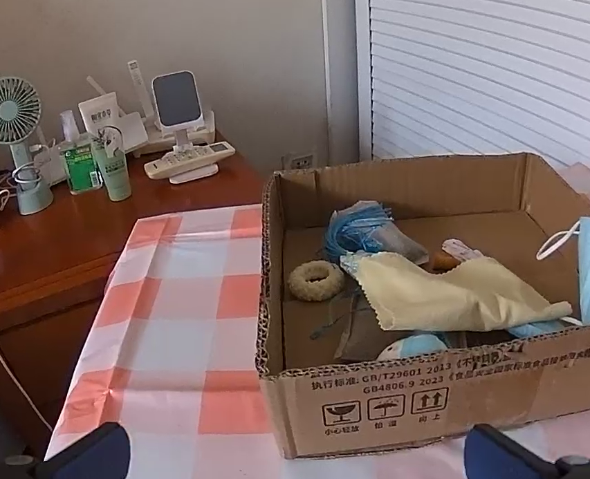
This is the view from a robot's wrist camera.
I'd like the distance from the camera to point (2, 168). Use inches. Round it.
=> 34 inches
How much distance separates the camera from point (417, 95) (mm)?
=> 911 millimetres
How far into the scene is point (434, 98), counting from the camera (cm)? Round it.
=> 86 centimetres
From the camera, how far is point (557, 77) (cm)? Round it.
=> 60 centimetres
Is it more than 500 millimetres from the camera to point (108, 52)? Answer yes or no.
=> yes
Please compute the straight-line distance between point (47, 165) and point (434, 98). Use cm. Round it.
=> 66 centimetres
